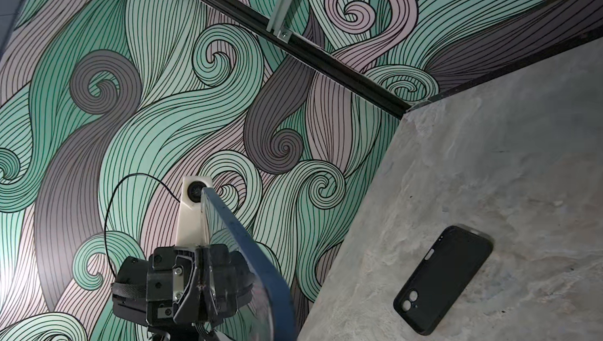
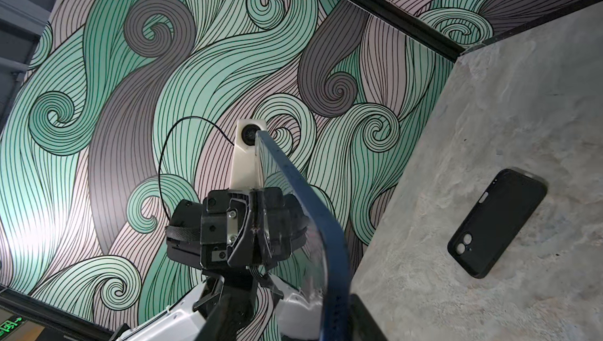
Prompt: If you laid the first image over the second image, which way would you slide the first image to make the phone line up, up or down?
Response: Up.

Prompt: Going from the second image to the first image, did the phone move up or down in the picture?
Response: Down.

